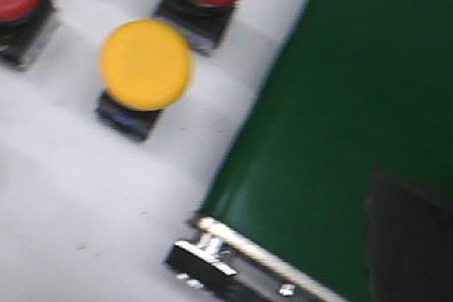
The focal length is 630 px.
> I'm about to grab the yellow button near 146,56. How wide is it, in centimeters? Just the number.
3.7
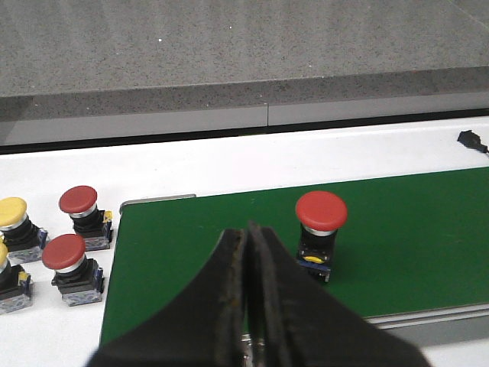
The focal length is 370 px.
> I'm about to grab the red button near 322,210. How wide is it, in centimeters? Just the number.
3.8
